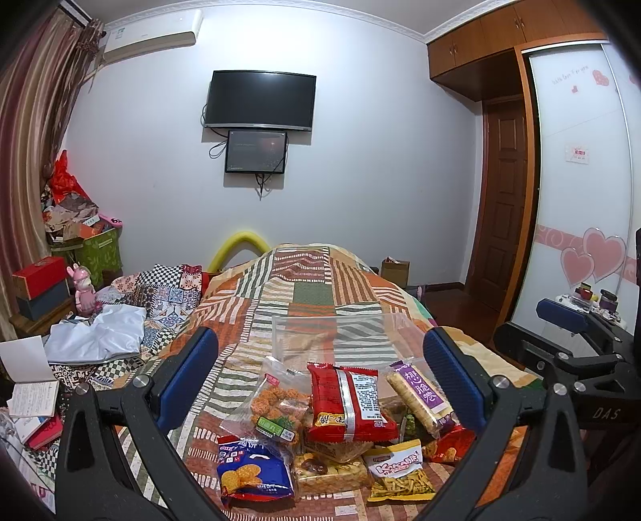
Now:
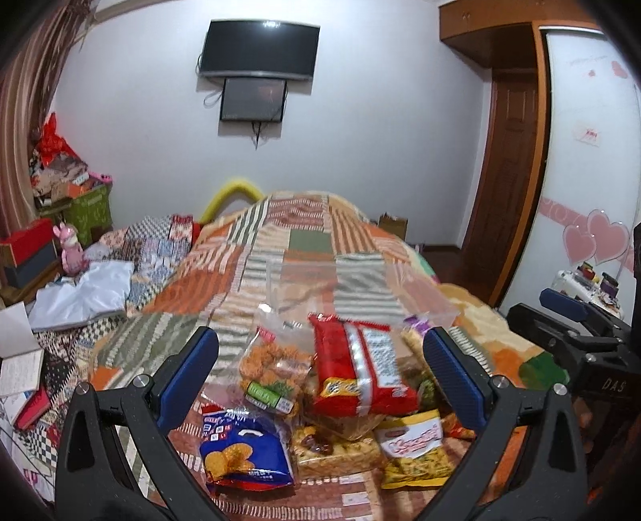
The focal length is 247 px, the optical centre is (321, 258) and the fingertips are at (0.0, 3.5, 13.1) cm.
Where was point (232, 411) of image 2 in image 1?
[245, 439]
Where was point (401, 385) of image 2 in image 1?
[382, 418]
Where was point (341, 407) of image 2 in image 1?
[330, 435]
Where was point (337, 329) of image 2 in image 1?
[331, 374]
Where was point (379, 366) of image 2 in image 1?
[363, 403]
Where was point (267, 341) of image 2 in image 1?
[273, 385]
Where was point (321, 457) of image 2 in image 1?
[317, 476]
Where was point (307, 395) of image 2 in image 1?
[306, 428]
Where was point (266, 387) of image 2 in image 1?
[272, 420]
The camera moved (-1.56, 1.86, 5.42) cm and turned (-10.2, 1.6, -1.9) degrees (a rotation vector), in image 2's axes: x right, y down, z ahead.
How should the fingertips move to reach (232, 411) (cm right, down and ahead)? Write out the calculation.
Match in image 1: (245, 439)
Lens distortion: too large to triangulate
Depth ≈ 17.6 cm
Right of the camera ≈ -7.8 cm
Down from the camera ≈ 13.4 cm
From the fingertips = (right, down, depth) − fingertips = (-7.8, 13.4, 17.6) − (0.0, 3.5, 13.1) = (-7.8, 9.9, 4.5) cm
Between the fingers? no
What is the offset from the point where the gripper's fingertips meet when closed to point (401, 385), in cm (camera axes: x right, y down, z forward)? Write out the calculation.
Match in image 1: (382, 418)
Lens distortion: large, but it has little effect on this depth
Without the rotation = (382, 418) rotated by (10.2, -1.6, 1.9) degrees = (365, 362)
Disparity in x = 365 − 401 = -36 px
Pixels from centre = 365 − 321 = 44 px
Depth = (focal length × move right − pixels from centre × move ahead) / disparity = (247 × (-1.56) − 44 × 5.42) / (-36) = (-385.32 − 238.48) / (-36) = -623.8 / (-36) = 17.3 cm
Right of the camera ≈ 6.5 cm
Down from the camera ≈ 10.3 cm
From the fingertips = (right, down, depth) − fingertips = (6.5, 10.3, 17.3) − (0.0, 3.5, 13.1) = (6.5, 6.8, 4.2) cm
Between the fingers? no
